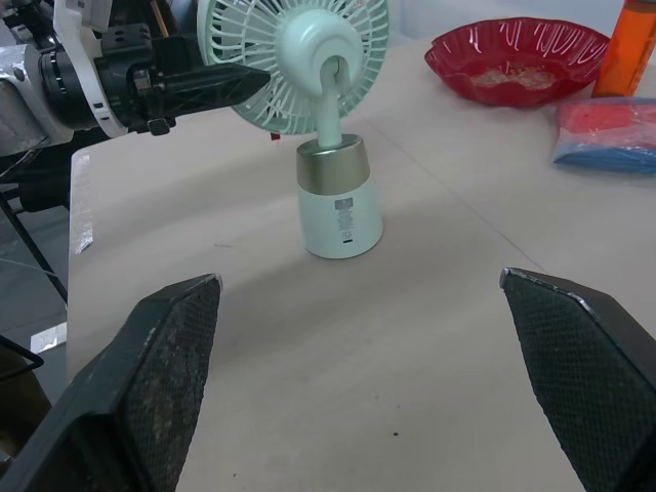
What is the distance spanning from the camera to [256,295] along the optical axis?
1.134 feet

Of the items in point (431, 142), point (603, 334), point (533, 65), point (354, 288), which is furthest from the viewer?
point (533, 65)

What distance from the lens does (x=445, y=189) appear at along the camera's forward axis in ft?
1.358

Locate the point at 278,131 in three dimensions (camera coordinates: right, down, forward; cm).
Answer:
(-3.9, -8.9, 31.2)

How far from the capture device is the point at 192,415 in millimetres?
79

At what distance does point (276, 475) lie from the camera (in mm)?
244

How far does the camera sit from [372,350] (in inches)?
11.58

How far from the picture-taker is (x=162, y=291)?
8.1cm

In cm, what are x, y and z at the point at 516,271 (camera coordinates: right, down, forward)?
(4.3, 0.6, 9.3)

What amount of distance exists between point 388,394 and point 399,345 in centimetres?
3.8

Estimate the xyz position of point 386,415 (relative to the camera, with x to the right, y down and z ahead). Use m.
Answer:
(0.037, 0.109, 0.259)

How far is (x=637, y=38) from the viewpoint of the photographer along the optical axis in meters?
0.422

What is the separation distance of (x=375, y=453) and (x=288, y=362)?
8.8 centimetres

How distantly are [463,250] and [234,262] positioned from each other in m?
0.208

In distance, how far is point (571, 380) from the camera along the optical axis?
7.4cm

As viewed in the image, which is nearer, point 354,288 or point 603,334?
point 603,334

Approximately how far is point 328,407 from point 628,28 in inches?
19.25

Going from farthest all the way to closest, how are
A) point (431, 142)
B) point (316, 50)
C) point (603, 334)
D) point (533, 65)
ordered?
point (533, 65)
point (431, 142)
point (316, 50)
point (603, 334)

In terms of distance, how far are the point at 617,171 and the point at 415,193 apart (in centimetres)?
20.2

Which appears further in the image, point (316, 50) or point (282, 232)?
point (282, 232)

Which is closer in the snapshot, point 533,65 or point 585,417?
point 585,417

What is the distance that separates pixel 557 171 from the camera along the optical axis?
16.20 inches

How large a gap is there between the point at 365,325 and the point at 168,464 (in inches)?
9.80
